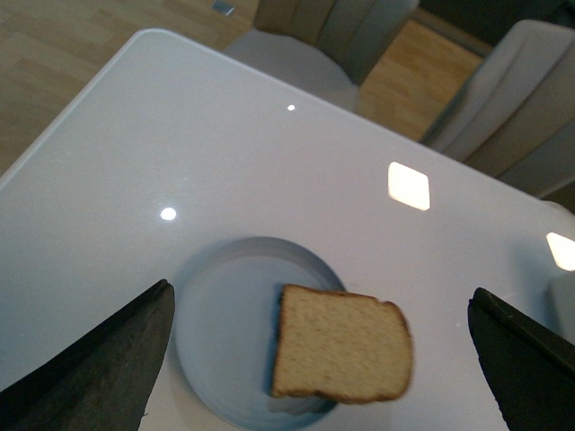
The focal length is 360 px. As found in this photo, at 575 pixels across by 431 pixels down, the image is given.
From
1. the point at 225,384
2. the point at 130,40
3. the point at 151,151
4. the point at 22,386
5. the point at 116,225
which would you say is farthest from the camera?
the point at 130,40

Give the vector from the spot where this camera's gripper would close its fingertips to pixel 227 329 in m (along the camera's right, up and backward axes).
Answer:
(-0.070, -0.090, -0.265)

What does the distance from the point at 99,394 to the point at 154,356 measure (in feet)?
0.070

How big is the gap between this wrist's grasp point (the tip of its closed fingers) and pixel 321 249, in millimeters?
370

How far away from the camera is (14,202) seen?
363 mm

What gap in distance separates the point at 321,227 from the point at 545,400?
0.420 metres

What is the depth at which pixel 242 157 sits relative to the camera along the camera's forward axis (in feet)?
1.693

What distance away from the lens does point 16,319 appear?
1.021ft

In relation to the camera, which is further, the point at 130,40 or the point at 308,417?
the point at 130,40

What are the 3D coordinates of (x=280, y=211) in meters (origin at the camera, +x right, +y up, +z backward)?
(-0.009, 0.012, -0.482)

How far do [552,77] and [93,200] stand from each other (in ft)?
3.975

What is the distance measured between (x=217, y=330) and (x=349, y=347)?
0.454ft

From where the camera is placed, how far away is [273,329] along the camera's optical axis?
38.5 centimetres

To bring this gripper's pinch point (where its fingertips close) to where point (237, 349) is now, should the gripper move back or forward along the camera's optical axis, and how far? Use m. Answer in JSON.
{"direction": "forward", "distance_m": 0.258}

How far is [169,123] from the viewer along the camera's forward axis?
50.2cm

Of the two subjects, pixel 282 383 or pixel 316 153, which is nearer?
pixel 282 383

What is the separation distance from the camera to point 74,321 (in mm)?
325

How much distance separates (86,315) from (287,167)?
1.075 ft

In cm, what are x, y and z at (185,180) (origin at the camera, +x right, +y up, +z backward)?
(-12.9, 5.1, -45.6)

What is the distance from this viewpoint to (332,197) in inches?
21.16

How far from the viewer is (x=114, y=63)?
52.6 cm

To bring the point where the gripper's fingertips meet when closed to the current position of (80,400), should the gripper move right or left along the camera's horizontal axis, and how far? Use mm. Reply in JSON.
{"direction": "left", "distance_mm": 45}

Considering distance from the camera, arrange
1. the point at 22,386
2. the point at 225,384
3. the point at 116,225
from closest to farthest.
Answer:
the point at 22,386, the point at 225,384, the point at 116,225

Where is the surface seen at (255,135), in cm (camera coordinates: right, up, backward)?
(-4.9, 13.2, -55.4)

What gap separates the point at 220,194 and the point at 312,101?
0.992ft

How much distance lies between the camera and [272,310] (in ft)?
1.304

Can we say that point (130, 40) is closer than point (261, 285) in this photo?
No
